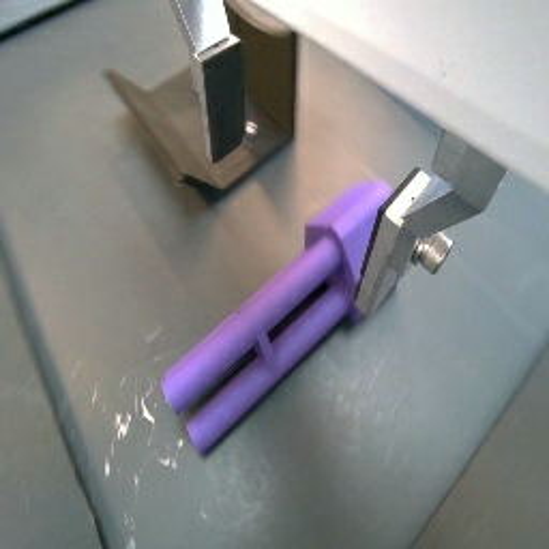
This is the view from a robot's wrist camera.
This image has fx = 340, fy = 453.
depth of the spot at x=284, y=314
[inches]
Around 7.2 in
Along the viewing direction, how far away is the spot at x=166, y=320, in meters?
Around 0.221 m
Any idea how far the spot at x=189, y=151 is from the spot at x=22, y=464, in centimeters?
Around 18.9 cm
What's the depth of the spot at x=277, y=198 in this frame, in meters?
Around 0.261 m
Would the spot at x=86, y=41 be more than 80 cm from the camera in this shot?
Nope
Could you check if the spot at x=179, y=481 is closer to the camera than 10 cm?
Nope
